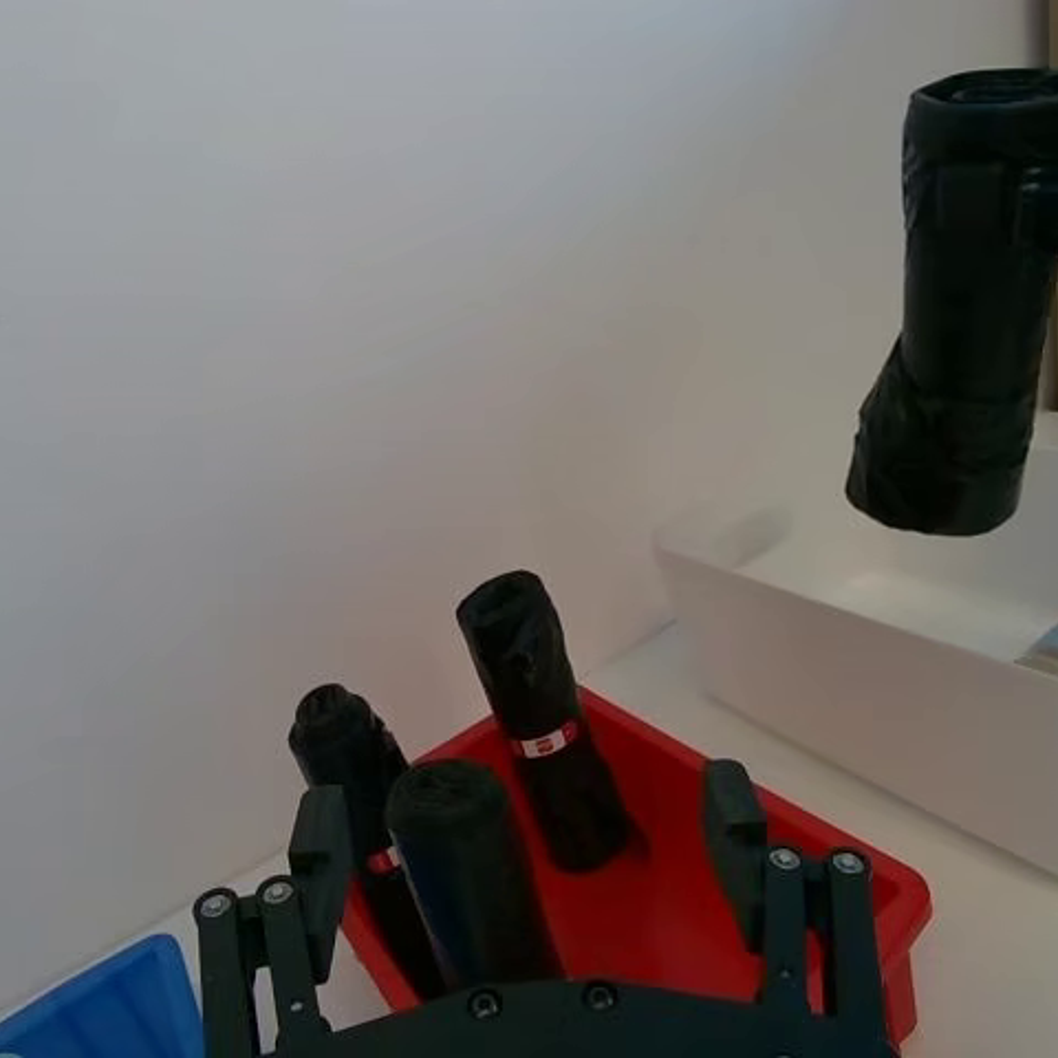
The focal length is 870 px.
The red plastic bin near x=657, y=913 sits 412 mm from the camera.
